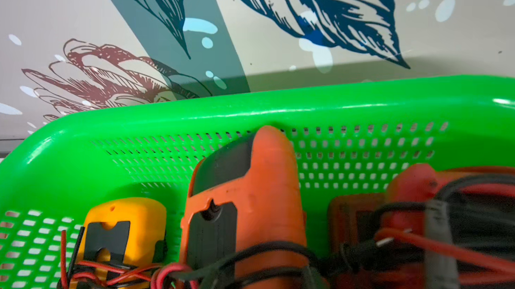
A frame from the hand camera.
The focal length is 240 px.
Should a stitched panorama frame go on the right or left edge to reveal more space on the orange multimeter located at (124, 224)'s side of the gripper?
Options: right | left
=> left
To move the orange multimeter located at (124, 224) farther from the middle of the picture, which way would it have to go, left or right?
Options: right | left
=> left
